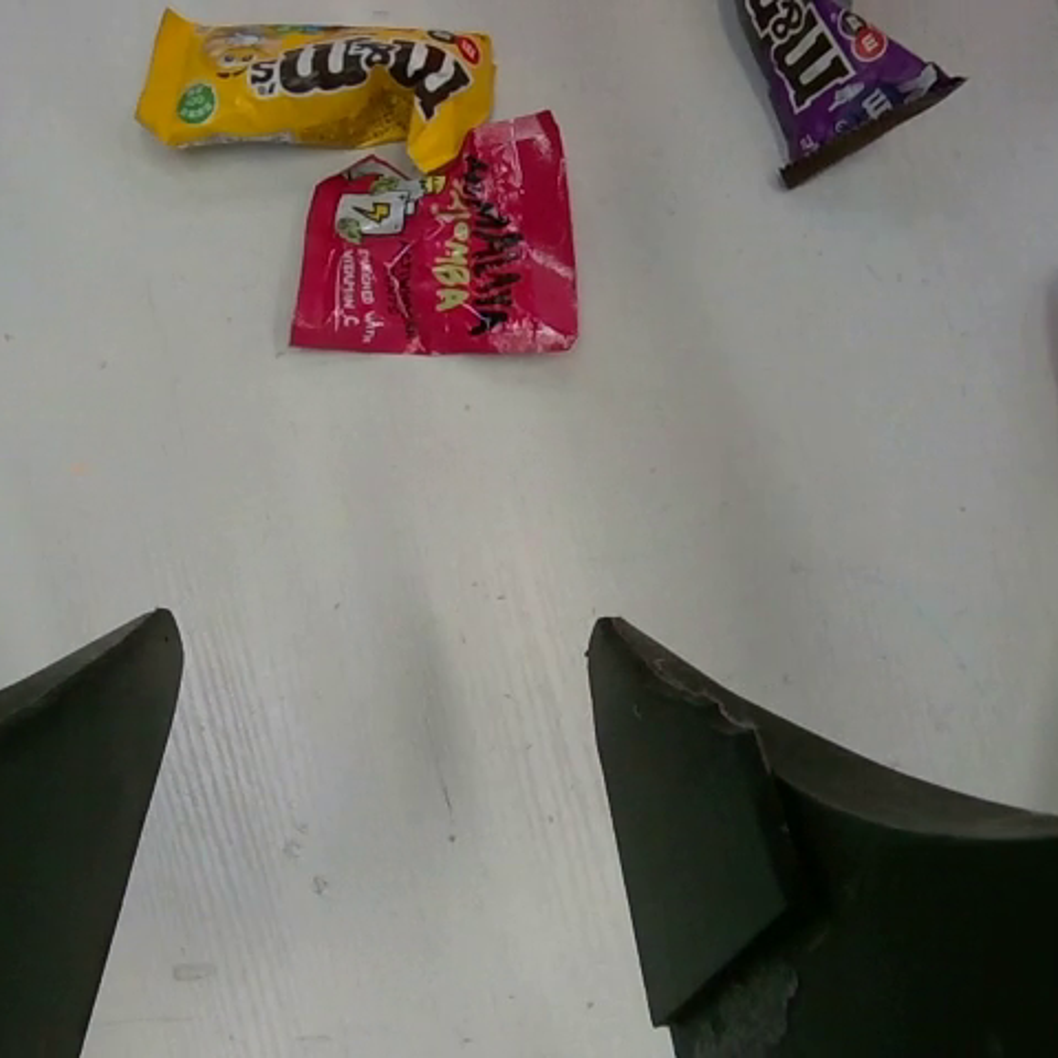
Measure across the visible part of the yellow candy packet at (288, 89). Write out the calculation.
Real span ≈ 12.5 cm
Endpoints: (148, 79), (489, 105)
Span in pixels = √((489 − 148)² + (105 − 79)²) = 342 px
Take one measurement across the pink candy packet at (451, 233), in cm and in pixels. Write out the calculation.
Real span ≈ 9.6 cm
Endpoints: (307, 233), (571, 233)
Span in pixels = 571 − 307 = 264 px
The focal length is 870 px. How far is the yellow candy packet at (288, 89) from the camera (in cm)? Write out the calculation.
Distance = focal length × real span / span in pixels = 870 × 12.5 / 342 = 31.8 cm
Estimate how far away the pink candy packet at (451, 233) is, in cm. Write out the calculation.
Distance = focal length × real span / span in pixels = 870 × 9.6 / 264 = 31.6 cm
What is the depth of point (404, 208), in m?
0.31
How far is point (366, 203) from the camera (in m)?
0.31
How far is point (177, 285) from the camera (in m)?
0.32
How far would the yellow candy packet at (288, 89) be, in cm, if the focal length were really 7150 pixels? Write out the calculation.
Distance = focal length × real span / span in pixels = 7150 × 12.5 / 342 = 261.3 cm
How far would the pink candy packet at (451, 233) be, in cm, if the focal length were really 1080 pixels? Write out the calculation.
Distance = focal length × real span / span in pixels = 1080 × 9.6 / 264 = 39.3 cm
